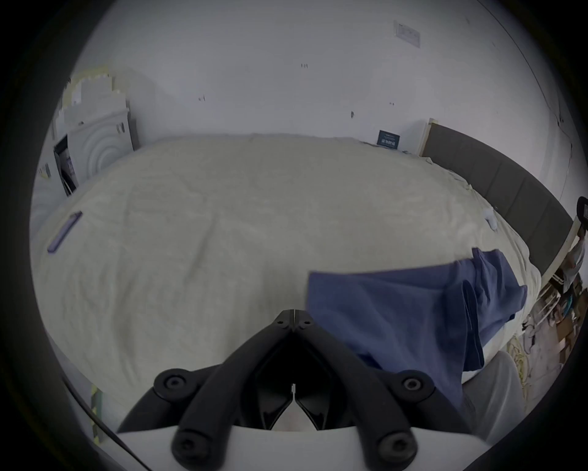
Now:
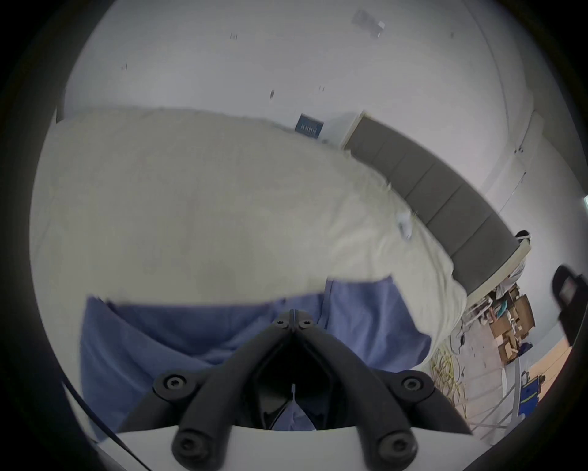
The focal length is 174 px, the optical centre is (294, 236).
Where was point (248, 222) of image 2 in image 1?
[410, 219]
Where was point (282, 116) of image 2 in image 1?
[364, 133]
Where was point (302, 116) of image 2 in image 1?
[381, 131]
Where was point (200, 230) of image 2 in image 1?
[389, 224]
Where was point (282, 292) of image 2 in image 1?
[447, 262]
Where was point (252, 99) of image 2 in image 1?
[336, 121]
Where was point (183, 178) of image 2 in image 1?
[348, 187]
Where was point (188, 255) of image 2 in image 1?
[392, 240]
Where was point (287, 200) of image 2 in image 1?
[420, 203]
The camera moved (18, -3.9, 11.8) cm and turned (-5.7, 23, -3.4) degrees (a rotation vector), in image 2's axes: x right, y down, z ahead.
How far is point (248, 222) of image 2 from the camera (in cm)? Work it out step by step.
Same point in image 1: (410, 219)
Lens distortion: too large to triangulate
Depth by eye: about 26.6 cm
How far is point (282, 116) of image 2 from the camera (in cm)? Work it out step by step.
Same point in image 1: (364, 133)
Lens distortion: too large to triangulate
Depth by eye: about 90.6 cm
